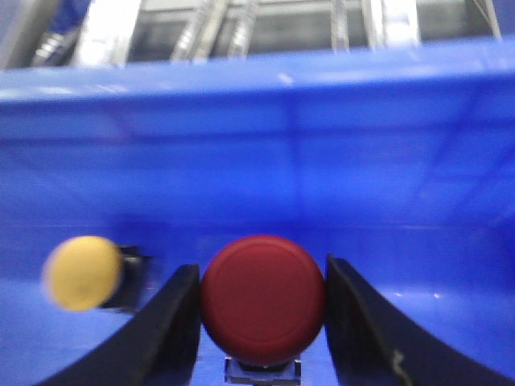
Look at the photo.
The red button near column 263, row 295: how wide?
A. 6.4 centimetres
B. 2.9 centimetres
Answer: B
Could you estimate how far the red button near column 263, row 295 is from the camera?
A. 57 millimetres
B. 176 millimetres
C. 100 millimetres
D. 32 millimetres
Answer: C
